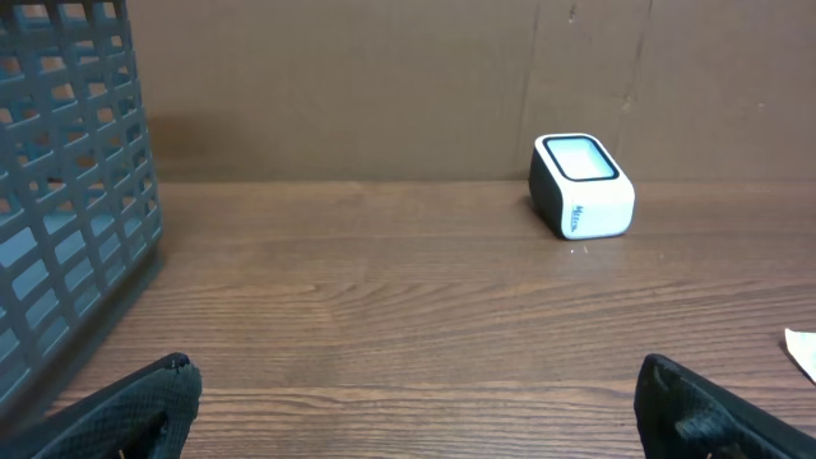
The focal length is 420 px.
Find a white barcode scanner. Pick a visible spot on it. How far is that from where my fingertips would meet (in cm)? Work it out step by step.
Where the fingertips would meet: pixel (406, 377), depth: about 9.5 cm
White barcode scanner: pixel (582, 190), depth: about 45.7 cm
Forward = object depth - fingertip depth = 45.7 - 9.5 = 36.2 cm
Right of the fingertips: about 19.1 cm
Down from the fingertips: about -7.8 cm
Distance = sqrt(forward^2 + right^2 + down^2) = sqrt(36.2^2 + 19.1^2 + (-7.8)^2) = 41.7 cm
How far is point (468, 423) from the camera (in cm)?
27.4
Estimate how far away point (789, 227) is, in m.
0.500
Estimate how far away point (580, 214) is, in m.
0.462
